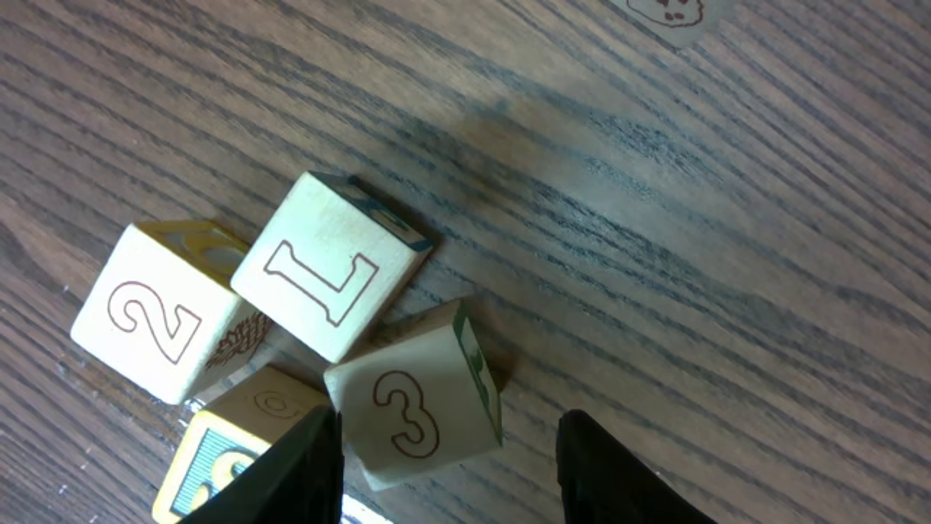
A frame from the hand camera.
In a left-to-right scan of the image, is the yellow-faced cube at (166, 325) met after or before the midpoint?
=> before
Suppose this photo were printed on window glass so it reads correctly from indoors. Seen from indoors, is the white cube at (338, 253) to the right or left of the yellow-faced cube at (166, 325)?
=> right
